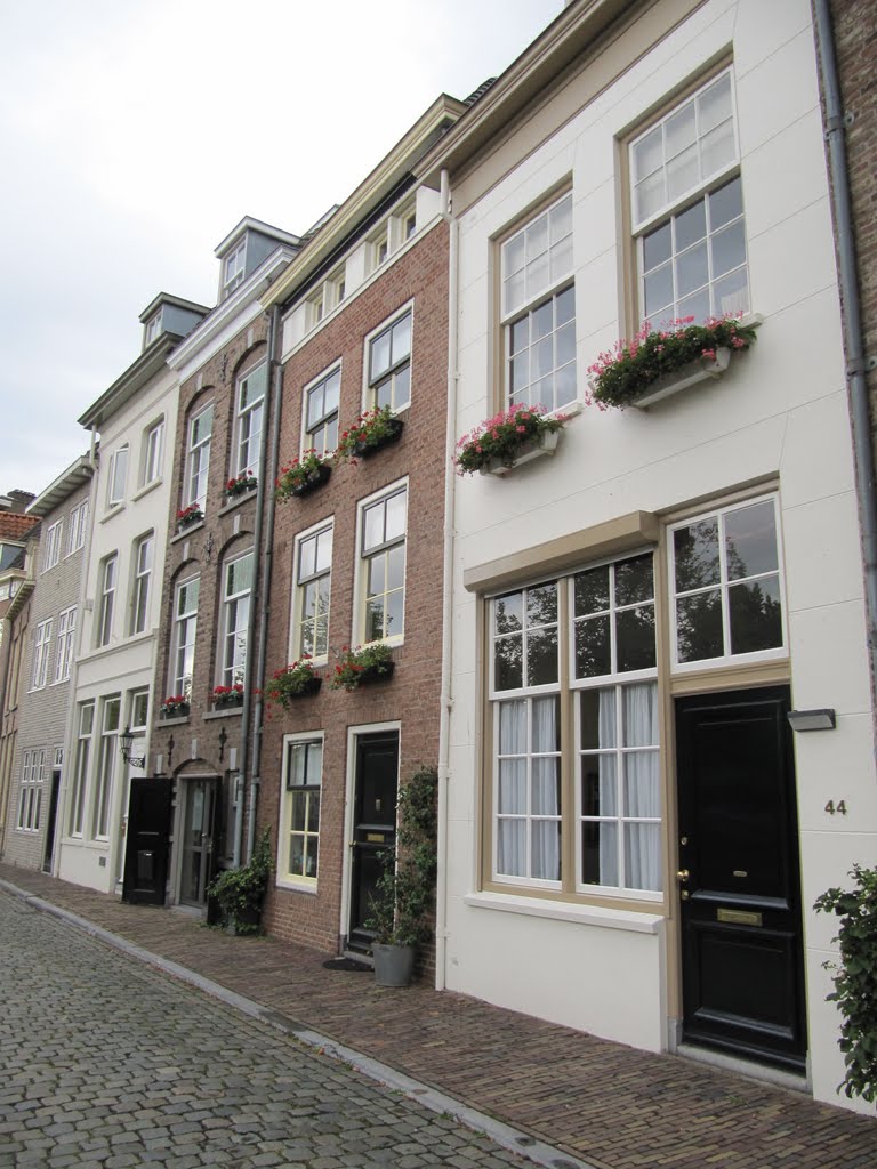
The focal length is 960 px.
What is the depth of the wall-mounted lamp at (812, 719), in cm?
586.7
